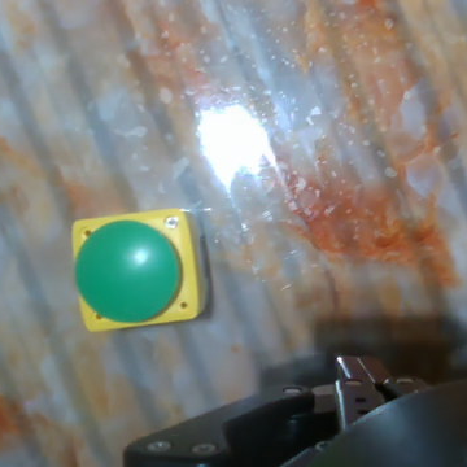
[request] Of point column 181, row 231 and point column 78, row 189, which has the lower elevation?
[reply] Of point column 181, row 231 and point column 78, row 189, point column 78, row 189 is lower.
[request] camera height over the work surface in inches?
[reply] The camera is 16.8 inches above the work surface.
